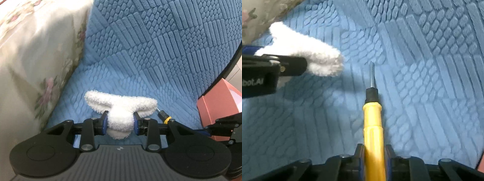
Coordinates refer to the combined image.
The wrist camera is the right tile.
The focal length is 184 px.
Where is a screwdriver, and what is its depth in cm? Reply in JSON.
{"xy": [373, 140], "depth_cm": 14.1}
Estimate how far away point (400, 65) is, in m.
0.239
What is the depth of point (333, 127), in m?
0.199
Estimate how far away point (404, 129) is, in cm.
20.9
